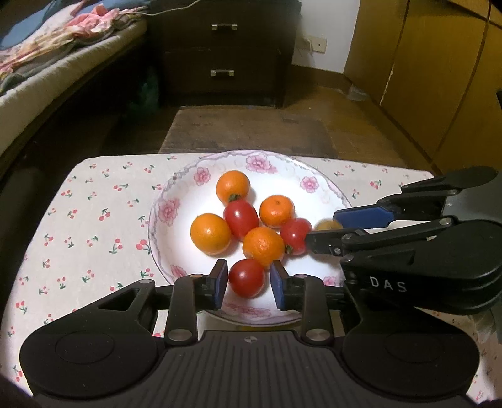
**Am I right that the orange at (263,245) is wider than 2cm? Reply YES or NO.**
YES.

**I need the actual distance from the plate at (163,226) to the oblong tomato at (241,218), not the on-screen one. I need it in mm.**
The distance is about 67mm.

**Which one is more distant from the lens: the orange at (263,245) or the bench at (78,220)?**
The bench sits farther back.

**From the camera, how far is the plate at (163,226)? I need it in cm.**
Its depth is about 19.1cm.

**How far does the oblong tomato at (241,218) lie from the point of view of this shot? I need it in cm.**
The camera is 19.8cm from the oblong tomato at (241,218).

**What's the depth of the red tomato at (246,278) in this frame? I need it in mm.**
It's 164mm away.

